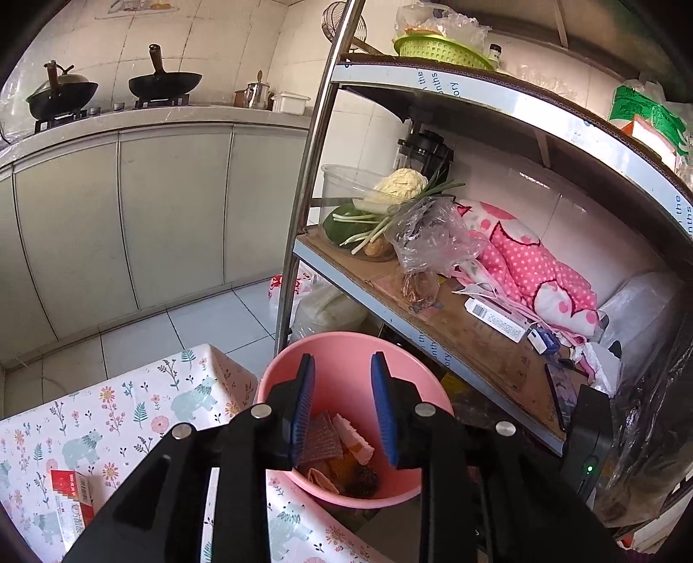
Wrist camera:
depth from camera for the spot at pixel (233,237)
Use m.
Approx. 0.982 m.
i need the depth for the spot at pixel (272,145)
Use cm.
Approx. 86.2 cm.
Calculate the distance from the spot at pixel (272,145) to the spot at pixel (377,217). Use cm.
Approx. 64.5 cm.
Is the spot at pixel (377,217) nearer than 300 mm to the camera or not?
No.
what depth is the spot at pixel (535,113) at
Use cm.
Approx. 20.9 cm.
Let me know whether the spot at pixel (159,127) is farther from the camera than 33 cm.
Yes.
